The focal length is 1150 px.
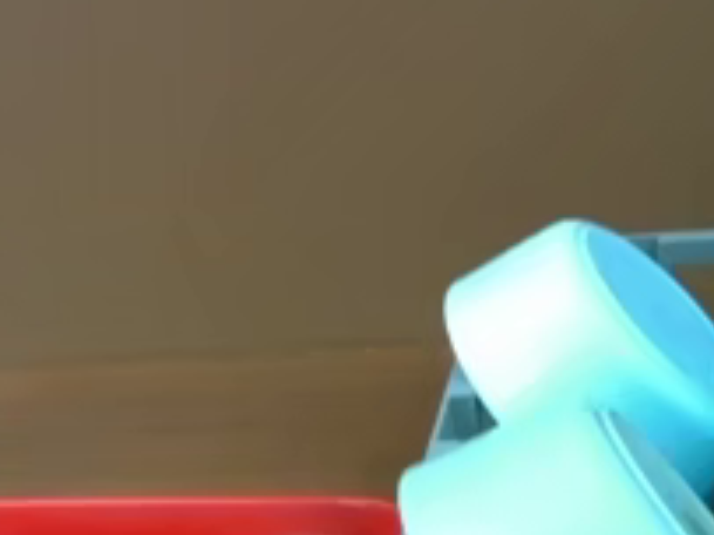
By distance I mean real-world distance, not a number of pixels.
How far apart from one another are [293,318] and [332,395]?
0.082 metres

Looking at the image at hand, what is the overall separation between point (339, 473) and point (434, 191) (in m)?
0.175

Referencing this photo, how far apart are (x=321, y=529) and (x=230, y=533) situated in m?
0.040

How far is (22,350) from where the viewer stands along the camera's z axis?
2.325 feet

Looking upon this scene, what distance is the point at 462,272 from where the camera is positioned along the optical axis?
634 mm

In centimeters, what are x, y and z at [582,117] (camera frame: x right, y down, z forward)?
(11.8, -7.7, 59.1)

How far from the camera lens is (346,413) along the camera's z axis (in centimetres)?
57.5

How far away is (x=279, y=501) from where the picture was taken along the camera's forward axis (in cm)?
47.4

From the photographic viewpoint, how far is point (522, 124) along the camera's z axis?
1.964 feet

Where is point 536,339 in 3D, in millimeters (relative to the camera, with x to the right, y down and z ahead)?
(57, 23, 355)

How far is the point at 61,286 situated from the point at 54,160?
0.076 metres

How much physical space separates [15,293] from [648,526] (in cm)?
53.9

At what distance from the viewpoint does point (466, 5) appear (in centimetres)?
58.4

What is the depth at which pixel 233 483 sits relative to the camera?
20.83 inches

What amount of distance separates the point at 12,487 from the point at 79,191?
0.591 ft

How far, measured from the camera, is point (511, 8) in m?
0.580

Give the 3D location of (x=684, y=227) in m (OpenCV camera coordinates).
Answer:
(0.176, -0.021, 0.599)

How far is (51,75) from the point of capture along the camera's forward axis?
25.30 inches
